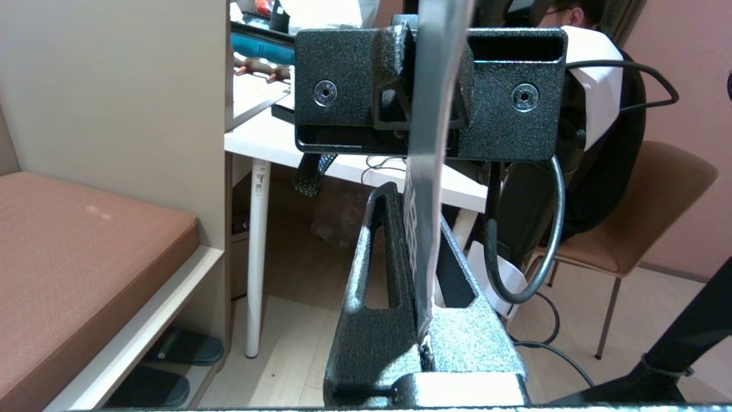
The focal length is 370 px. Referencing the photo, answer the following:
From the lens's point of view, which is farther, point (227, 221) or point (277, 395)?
point (277, 395)

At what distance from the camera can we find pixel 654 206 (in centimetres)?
118.2

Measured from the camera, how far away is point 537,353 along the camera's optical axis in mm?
1389

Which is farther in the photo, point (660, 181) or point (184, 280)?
point (660, 181)

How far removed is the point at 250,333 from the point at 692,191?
1.381m

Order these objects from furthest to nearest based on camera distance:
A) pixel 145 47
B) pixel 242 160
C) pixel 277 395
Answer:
pixel 277 395 > pixel 242 160 > pixel 145 47

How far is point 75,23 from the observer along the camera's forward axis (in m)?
0.690

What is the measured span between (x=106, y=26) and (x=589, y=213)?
128.1cm

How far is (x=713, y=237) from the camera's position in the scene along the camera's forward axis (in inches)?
78.73

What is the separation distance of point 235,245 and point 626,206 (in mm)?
1301

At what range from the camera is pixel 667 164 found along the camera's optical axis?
117.3 centimetres

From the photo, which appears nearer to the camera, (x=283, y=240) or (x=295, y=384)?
(x=295, y=384)

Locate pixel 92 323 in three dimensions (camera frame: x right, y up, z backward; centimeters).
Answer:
(-42.5, -17.6, -57.7)

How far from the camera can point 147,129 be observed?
774 mm

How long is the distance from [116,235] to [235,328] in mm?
588

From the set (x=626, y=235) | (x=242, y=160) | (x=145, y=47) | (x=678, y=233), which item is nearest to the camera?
(x=145, y=47)

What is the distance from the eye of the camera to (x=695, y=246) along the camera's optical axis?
2041 millimetres

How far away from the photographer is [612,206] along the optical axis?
3.699ft

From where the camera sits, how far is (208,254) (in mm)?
880

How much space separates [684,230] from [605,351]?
103.7cm

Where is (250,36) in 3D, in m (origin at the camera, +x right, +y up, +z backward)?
(-0.357, 0.538, -1.150)

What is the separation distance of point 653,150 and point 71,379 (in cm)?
160.2

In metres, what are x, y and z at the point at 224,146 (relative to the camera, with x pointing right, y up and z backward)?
(-0.290, 0.131, -0.766)
